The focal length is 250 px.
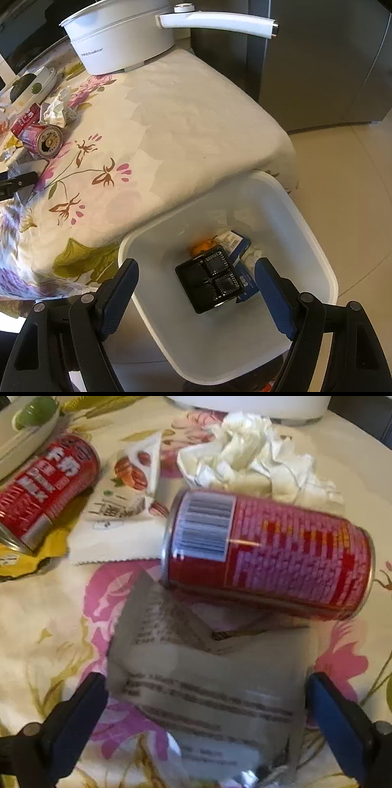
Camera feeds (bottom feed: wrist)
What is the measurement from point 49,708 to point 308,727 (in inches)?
5.26

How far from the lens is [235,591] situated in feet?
0.315

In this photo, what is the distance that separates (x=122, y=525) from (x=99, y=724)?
104 mm

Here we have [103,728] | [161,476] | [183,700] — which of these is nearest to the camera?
[183,700]

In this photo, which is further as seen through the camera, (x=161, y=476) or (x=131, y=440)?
(x=131, y=440)

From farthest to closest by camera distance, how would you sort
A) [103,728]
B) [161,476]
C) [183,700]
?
[161,476] → [103,728] → [183,700]

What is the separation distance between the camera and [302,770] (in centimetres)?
9.0

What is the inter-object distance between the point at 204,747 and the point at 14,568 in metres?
0.158

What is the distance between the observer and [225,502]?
93mm

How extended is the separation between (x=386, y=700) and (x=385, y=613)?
5.3cm

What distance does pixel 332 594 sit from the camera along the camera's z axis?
8.7cm

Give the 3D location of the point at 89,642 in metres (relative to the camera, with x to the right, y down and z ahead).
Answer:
(-0.056, 0.026, 0.124)

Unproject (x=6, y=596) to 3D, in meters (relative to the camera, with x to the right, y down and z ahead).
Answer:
(-0.131, 0.001, 0.139)

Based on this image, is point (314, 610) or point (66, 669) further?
point (66, 669)

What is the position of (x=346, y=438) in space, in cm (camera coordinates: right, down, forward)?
(17.4, -18.6, 22.0)

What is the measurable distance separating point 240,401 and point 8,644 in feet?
0.913

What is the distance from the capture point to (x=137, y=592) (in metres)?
0.106

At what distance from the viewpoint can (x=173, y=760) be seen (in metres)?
0.098

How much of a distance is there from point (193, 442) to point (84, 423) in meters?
0.155

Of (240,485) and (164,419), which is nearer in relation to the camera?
(240,485)

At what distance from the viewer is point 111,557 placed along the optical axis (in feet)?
0.436

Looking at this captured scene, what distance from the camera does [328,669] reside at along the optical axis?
0.365 ft

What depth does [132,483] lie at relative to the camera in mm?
163
